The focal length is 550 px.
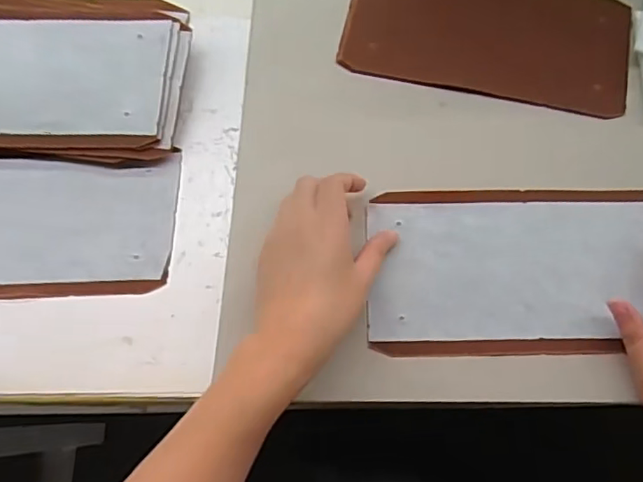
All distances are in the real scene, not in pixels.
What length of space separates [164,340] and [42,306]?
96 millimetres

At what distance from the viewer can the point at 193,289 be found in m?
0.436

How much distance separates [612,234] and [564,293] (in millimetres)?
64

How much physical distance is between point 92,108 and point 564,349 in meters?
0.419

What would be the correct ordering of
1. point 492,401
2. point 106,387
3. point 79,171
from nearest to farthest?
point 492,401
point 106,387
point 79,171

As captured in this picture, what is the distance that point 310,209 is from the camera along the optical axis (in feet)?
1.278

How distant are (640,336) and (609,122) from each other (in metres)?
0.188

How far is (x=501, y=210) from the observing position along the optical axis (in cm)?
42.6

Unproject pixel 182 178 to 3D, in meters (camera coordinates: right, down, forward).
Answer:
(-0.112, -0.052, 0.467)

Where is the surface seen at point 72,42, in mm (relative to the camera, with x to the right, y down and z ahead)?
(-211, -172, 491)

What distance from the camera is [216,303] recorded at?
43.1cm

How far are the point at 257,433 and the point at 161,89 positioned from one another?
289 millimetres

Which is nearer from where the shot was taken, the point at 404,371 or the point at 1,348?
the point at 404,371

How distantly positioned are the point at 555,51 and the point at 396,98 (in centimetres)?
15.3

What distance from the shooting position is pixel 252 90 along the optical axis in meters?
0.486

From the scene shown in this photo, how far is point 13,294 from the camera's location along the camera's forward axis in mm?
446

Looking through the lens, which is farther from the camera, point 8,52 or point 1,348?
point 8,52

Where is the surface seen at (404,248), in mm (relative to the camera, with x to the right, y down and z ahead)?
(66, 6, 427)

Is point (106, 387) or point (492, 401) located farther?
point (106, 387)

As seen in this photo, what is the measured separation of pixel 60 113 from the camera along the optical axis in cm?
47.5

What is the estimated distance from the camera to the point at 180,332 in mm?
427

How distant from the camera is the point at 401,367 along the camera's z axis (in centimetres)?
39.7

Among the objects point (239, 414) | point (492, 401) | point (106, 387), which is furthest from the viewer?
point (106, 387)
